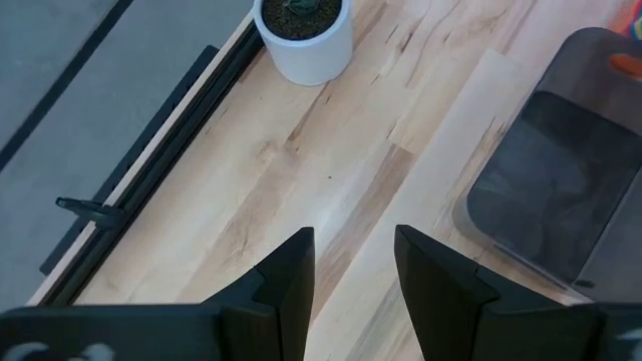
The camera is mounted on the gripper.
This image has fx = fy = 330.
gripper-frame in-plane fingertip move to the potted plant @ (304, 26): 30 mm to the left, then 92 mm up
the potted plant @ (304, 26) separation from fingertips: 267 mm
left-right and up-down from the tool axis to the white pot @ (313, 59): 22 mm to the left, then 62 mm up
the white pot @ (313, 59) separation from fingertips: 264 mm
